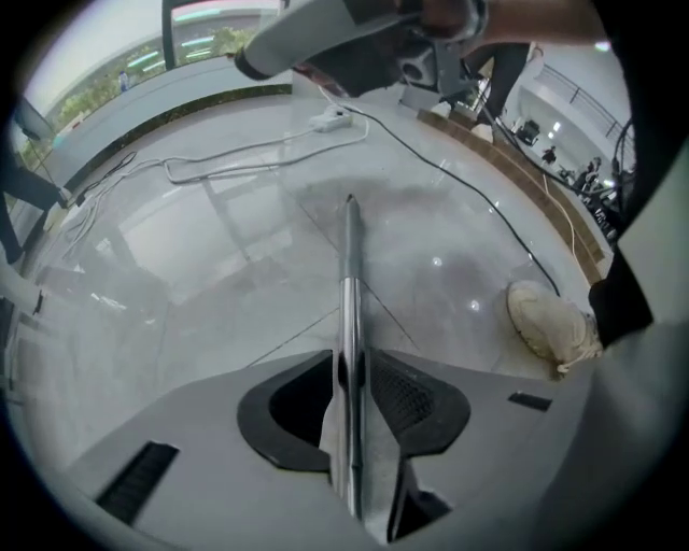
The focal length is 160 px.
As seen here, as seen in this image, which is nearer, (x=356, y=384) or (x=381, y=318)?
(x=356, y=384)

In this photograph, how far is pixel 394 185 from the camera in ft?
0.69

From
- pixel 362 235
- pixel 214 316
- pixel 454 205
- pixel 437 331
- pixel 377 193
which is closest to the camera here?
pixel 214 316

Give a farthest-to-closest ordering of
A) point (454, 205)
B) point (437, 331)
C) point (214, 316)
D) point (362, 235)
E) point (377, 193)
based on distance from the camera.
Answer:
point (454, 205), point (377, 193), point (362, 235), point (437, 331), point (214, 316)

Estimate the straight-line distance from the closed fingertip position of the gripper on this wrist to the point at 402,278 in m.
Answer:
0.07

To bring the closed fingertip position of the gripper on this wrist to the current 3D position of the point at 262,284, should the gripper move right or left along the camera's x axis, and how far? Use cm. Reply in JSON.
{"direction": "left", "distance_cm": 7.1}

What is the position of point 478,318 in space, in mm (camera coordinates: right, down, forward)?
(137, 44, 136)

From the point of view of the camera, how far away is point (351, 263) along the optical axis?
136mm

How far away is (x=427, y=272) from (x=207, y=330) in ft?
0.63

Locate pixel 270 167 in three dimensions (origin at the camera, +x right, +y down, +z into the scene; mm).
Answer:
(-101, -147, 186)

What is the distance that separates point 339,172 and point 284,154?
0.315 ft

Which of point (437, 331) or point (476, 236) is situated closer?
point (437, 331)

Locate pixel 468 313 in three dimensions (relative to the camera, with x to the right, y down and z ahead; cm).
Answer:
(12.2, 3.9, 13.6)

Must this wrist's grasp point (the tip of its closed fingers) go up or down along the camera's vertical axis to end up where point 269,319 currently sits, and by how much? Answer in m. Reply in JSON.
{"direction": "up", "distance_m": 0.022}

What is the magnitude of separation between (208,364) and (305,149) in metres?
0.30

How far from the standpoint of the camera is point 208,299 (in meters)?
0.10

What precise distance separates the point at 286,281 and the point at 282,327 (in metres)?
0.04

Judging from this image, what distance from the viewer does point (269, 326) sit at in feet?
0.34

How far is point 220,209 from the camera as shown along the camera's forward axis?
141mm

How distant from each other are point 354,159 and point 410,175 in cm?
9.7

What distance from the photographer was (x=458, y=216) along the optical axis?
8.33 inches

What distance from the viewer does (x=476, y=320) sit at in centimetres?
13.5

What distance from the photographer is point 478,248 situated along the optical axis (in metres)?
0.19

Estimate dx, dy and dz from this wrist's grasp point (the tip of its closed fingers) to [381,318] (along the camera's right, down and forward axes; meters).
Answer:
(0.021, -0.019, 0.015)

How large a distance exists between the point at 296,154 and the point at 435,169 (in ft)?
0.93

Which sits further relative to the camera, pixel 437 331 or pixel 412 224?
pixel 412 224

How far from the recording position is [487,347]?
0.12m
